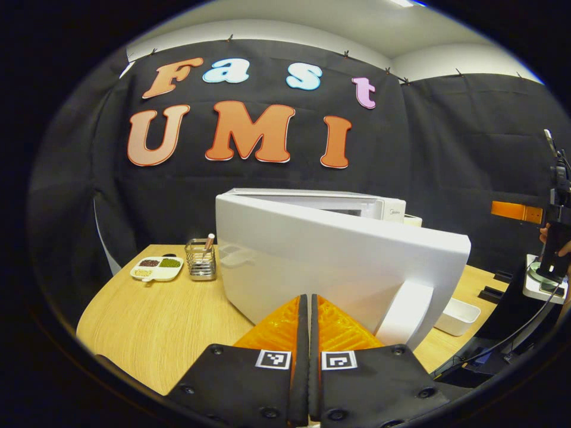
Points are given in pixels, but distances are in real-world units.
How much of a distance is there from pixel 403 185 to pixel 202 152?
1147 mm

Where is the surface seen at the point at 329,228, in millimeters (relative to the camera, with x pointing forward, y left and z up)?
(132, -31, -12)

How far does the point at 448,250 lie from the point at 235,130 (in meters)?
0.83

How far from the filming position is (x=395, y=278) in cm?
10.0

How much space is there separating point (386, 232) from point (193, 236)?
850mm

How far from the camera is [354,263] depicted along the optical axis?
0.12 metres

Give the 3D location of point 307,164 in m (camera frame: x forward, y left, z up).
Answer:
(0.851, -0.099, 0.259)

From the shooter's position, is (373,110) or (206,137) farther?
(373,110)

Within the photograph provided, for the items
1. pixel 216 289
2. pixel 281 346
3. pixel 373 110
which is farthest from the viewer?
pixel 373 110

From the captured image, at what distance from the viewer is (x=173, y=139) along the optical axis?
66.0cm

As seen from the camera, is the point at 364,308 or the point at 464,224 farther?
the point at 464,224

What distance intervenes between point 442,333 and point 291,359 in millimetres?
365

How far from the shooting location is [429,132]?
0.90 meters

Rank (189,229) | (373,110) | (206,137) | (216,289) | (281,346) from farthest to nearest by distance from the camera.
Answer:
(373,110) → (189,229) → (206,137) → (216,289) → (281,346)

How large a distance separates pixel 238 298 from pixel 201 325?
11.1 cm

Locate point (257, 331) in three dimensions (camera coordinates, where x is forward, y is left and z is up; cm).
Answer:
(8.8, 1.8, -7.4)

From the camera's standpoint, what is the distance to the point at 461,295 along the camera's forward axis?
29.7 centimetres

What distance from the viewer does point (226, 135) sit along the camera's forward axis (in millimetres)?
718

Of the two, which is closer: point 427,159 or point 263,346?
point 263,346

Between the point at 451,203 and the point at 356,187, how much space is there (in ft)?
1.96

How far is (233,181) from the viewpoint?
30.58 inches

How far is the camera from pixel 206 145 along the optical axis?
27.86 inches

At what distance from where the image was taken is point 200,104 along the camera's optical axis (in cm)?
65.1
